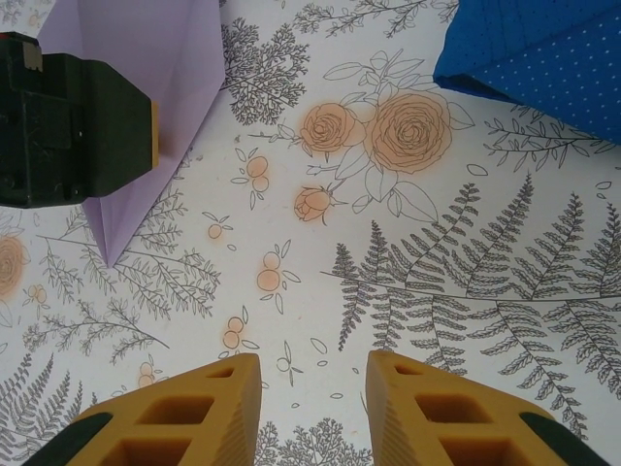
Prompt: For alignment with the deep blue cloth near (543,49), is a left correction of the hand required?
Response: No

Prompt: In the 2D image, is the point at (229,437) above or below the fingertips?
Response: Below

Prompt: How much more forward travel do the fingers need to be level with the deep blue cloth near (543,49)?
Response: About 2.9 inches

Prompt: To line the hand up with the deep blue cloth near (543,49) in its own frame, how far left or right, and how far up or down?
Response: Right: 3.1 inches, up: 2.8 inches

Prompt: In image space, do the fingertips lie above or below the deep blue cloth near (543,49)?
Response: Below

